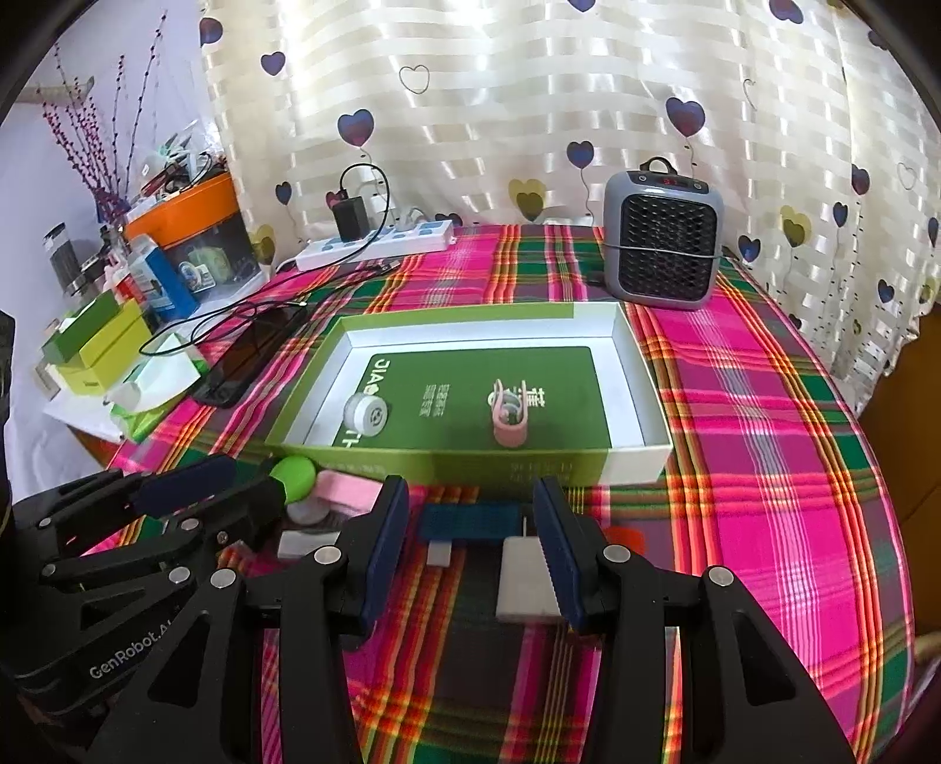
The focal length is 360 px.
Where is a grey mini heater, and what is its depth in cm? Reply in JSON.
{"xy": [661, 218], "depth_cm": 25.5}
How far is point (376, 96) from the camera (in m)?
0.398
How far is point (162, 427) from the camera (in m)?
0.285
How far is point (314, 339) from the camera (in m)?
0.349
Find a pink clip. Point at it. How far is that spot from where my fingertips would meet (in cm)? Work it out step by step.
Where the fingertips would meet: at (471, 493), depth ≈ 12.9 cm
Pink clip: at (507, 404), depth ≈ 23.0 cm
Ahead = object depth - fingertip depth = 23.0 - 12.9 = 10.1 cm
Right of the fingertips ≈ 2.4 cm
Down from the fingertips ≈ -3.0 cm
Straight-line distance = sqrt(ahead^2 + right^2 + down^2) = sqrt(10.1^2 + 2.4^2 + (-3.0)^2) = 10.8 cm
